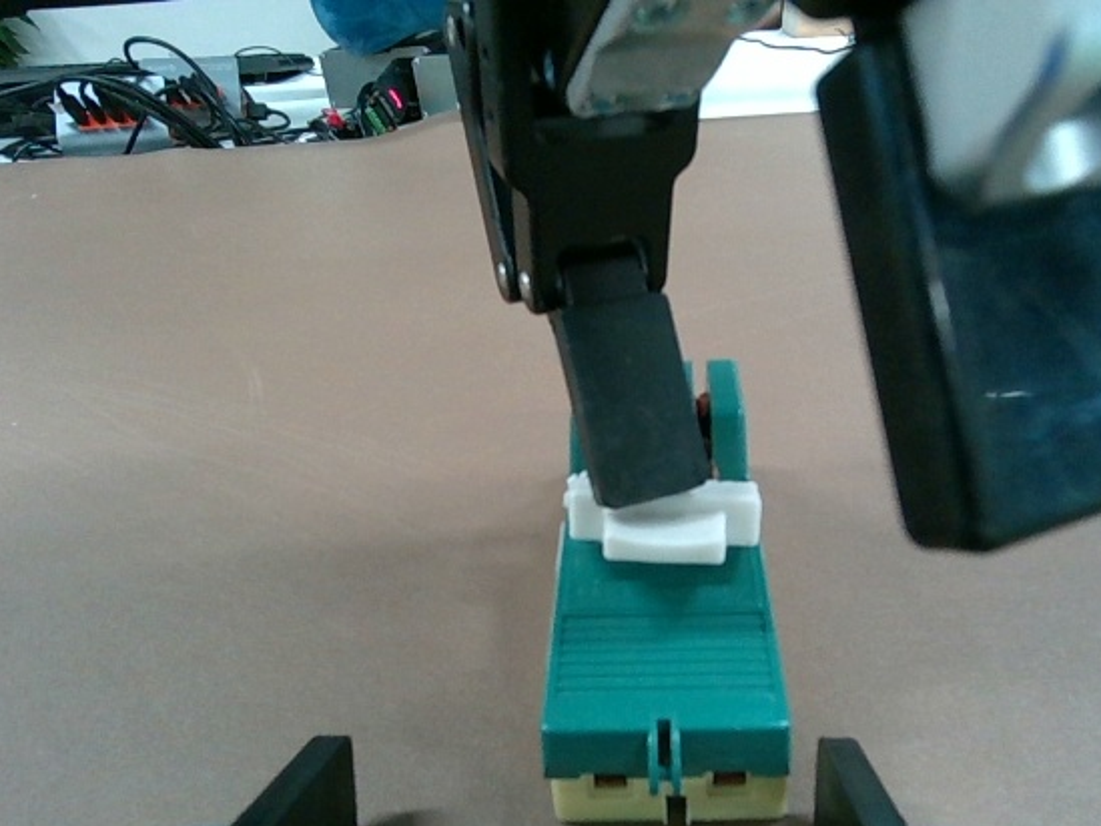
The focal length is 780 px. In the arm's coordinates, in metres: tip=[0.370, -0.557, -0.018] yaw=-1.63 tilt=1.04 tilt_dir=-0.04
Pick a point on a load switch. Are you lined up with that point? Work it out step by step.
Load switch: pixel (668, 650)
Spot straight below the gripper: (583, 783)
Offset right in the picture ≈ 0.020 m
Offset up in the picture ≈ 0.003 m
Picture right, in the arm's axes = (cos(yaw), sin(yaw)) = (cos(-1.63), sin(-1.63)) = (-0.059, -0.998)
Picture up, in the arm's axes = (-sin(yaw), cos(yaw)) = (0.998, -0.059)
Move = offset right * picture right + offset up * picture up = 0.020 * (-0.059, -0.998) + 0.003 * (0.998, -0.059) = (0.002, -0.020) m
New position = tip + move = (0.370, -0.557) + (0.002, -0.020) = (0.372, -0.577) m
Distance to move = sqrt(0.002^2 + (-0.020)^2) = 0.02010 m
Lined up (within 0.02 m)? 0.02010 >= 0.02, so no
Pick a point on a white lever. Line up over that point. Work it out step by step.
White lever: pixel (658, 528)
Spot straight below the gripper: (583, 783)
Offset right in the picture ≈ 0.019 m
Offset up in the picture ≈ 0.022 m
Picture right, in the arm's axes = (cos(yaw), sin(yaw)) = (cos(-1.63), sin(-1.63)) = (-0.059, -0.998)
Picture up, in the arm's axes = (-sin(yaw), cos(yaw)) = (0.998, -0.059)
Move = offset right * picture right + offset up * picture up = 0.019 * (-0.059, -0.998) + 0.022 * (0.998, -0.059) = (0.021, -0.020) m
New position = tip + move = (0.370, -0.557) + (0.021, -0.020) = (0.391, -0.577) m
Distance to move = sqrt(0.021^2 + (-0.020)^2) = 0.029 m
Lined up before the move (within 0.02 m)? 0.029 >= 0.02, so no
